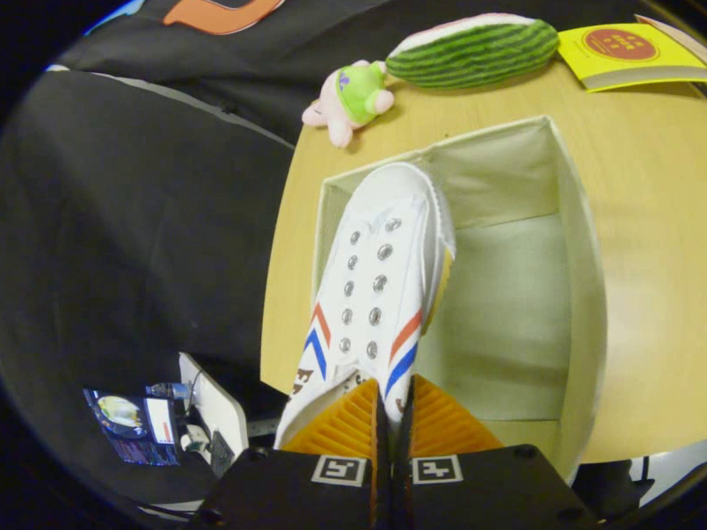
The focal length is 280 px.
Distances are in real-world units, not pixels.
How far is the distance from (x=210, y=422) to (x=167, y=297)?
0.474 meters

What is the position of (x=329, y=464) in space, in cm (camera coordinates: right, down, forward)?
(-1.0, 6.7, 6.3)

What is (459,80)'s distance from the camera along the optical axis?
326 mm

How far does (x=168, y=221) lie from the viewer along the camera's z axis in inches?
27.66

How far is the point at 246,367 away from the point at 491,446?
1.107m

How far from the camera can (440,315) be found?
0.309m

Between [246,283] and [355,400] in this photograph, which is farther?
[246,283]

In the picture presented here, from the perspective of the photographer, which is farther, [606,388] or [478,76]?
[478,76]

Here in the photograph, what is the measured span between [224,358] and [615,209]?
115.5 cm

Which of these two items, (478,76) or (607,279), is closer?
(607,279)

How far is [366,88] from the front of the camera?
37.9 centimetres

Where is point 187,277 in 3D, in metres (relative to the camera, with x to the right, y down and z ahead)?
(-0.533, 0.044, 0.789)

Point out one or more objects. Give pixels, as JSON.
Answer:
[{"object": "round wooden table", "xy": [666, 174]}, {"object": "white canvas shoe", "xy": [377, 279]}, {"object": "yellow book", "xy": [626, 55]}, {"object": "watermelon-slice plush", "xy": [473, 52]}, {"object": "open storage box", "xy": [579, 245]}]

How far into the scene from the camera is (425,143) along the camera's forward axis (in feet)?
1.248

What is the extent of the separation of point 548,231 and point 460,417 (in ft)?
0.817

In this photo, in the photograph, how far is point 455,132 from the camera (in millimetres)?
351

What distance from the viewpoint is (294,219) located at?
1.820 feet

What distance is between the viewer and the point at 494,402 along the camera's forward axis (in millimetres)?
244
